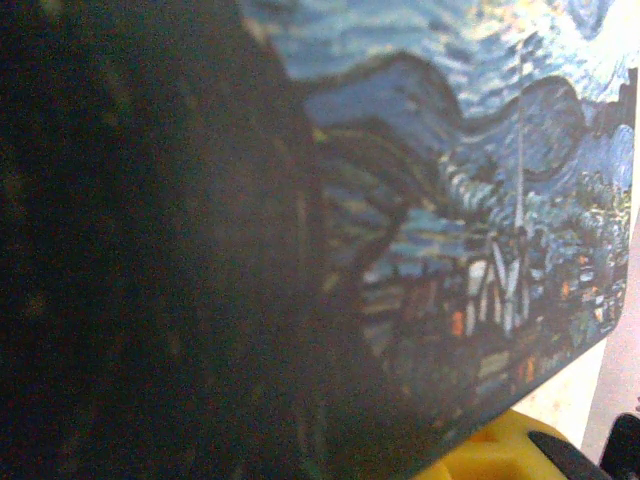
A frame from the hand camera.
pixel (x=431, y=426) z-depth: 58 millimeters.
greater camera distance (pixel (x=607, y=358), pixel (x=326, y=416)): Pixel (x=607, y=358).
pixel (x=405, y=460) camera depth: 56 millimeters.
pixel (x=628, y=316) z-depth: 567 millimeters.
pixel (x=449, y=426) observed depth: 60 millimeters.
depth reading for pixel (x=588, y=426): 556 millimeters.
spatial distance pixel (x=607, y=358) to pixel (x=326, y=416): 688 millimeters.
